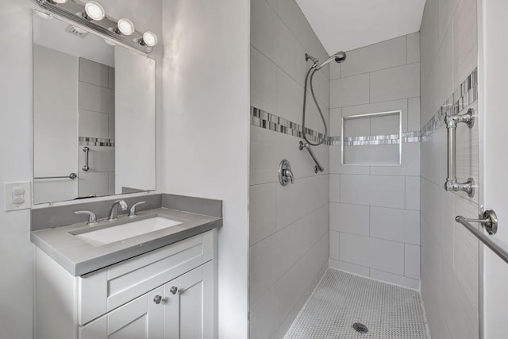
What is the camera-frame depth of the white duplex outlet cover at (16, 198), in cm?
105.5
